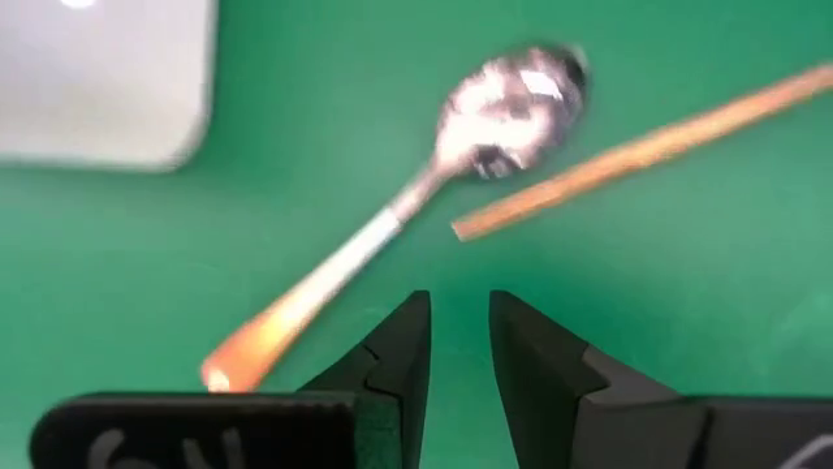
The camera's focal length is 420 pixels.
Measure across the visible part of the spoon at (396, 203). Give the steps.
Actual size ~ 15.9 cm
Opposite edges: (220, 345), (577, 59)
Size in pixels = sqrt((577 - 220)**2 + (345 - 59)**2) = 457 px
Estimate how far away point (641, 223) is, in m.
0.131
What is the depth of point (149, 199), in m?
0.163
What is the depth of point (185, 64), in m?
0.156
